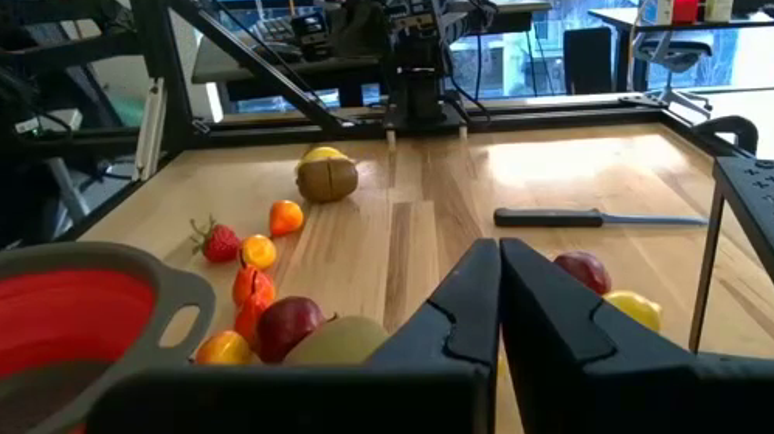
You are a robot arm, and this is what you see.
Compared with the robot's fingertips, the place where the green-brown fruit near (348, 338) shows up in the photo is lower.
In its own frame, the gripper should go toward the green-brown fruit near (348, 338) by 7.4 cm left and 13.8 cm down.
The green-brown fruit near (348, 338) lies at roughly 29.0 cm from the camera.
